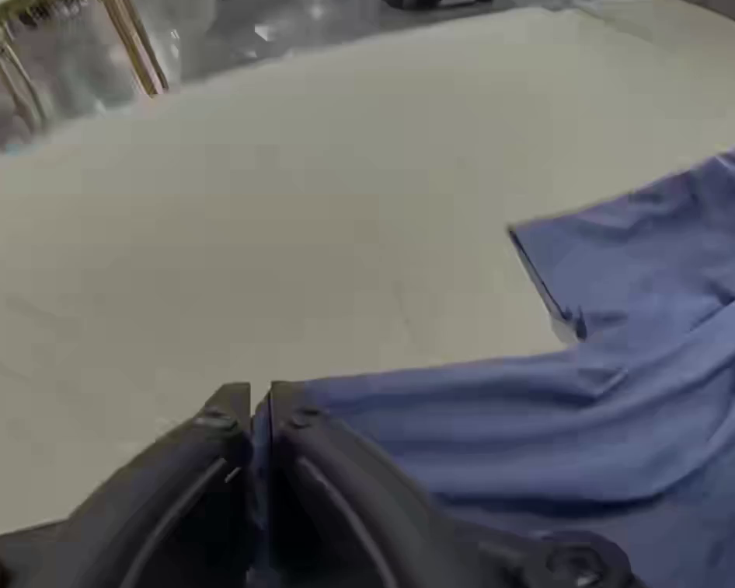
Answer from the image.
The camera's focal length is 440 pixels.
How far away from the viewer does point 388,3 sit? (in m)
2.094
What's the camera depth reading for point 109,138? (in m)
0.656
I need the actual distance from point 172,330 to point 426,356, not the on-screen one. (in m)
0.235
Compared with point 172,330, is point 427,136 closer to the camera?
No.
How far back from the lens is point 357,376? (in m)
0.348
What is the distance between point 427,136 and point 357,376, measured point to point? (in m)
0.358
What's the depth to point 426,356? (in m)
0.369
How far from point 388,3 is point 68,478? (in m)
2.540
